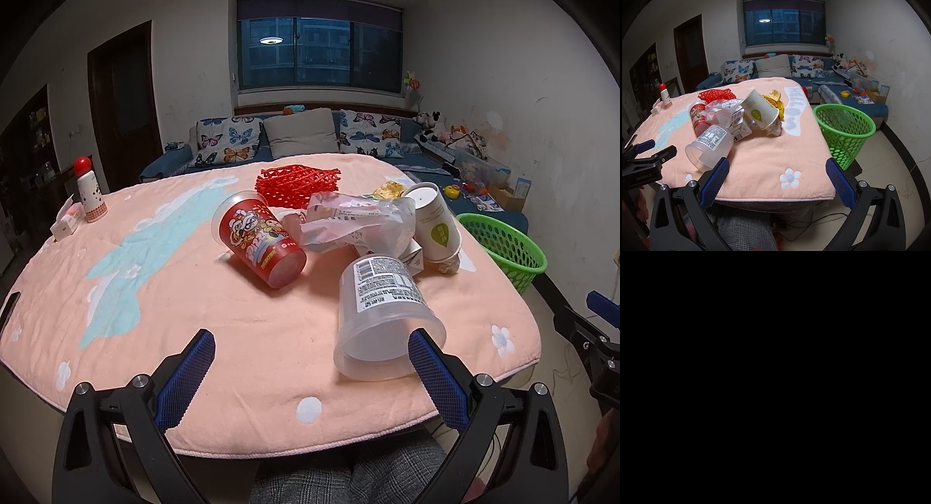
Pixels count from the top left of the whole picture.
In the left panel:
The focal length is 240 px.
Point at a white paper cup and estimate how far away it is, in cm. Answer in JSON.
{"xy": [436, 222], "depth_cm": 24.4}
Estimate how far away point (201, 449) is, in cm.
14.4
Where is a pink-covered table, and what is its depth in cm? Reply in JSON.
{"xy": [194, 318], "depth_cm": 25.0}
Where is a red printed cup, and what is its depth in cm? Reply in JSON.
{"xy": [260, 245], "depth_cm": 26.2}
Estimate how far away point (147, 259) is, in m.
0.339
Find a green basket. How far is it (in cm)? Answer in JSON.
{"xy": [504, 248], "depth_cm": 50.7}
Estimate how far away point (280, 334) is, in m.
0.236
